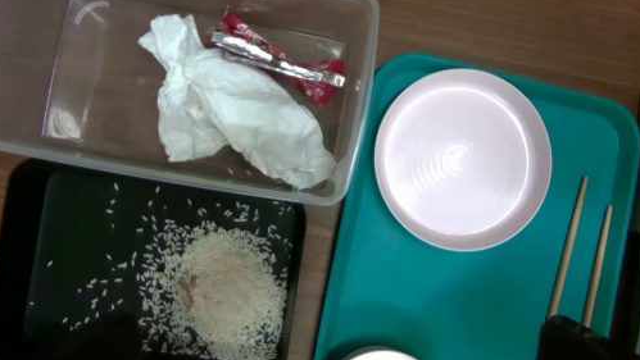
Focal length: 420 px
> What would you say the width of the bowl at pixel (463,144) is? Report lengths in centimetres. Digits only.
18.6
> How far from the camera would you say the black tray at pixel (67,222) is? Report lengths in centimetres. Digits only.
40.7
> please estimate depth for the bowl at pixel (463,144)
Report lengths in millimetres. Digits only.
444
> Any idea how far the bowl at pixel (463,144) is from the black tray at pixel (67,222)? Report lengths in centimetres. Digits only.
41.0
